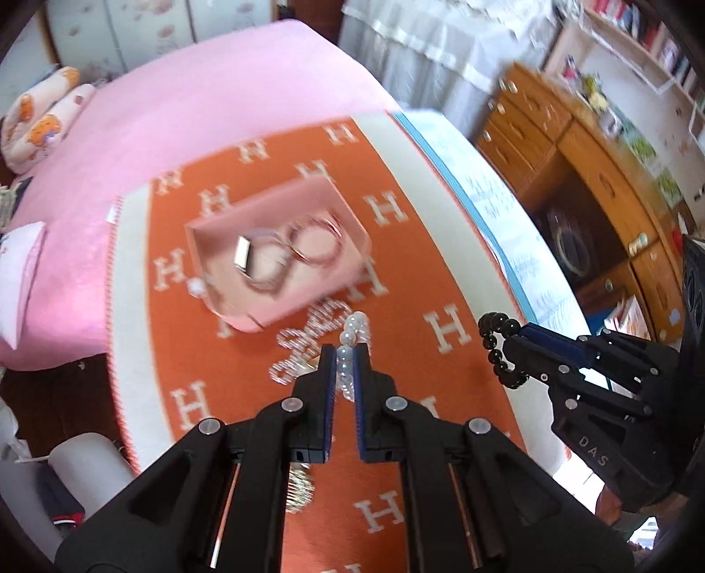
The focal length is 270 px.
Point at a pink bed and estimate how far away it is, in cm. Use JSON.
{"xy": [198, 114], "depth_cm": 63.5}
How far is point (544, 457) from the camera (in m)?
0.216
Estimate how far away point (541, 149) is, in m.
0.762
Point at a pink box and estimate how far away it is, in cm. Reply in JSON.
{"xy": [308, 290], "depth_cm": 25.6}
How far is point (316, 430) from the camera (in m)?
0.065
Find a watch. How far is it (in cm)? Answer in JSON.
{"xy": [242, 254], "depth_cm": 28.1}
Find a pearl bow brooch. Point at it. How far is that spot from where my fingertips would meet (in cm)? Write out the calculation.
Where the fingertips would meet: at (345, 348), depth ~ 13.1 cm
Pearl bow brooch: at (303, 347), depth ~ 26.7 cm
Forward = object depth - fingertip depth = 26.7 - 13.1 = 13.6 cm
Right of the fingertips ~ -4.3 cm
Down from the fingertips ~ 3.7 cm
Straight-line distance = sqrt(forward**2 + right**2 + down**2) = sqrt(13.6**2 + (-4.3)**2 + 3.7**2) = 14.7 cm
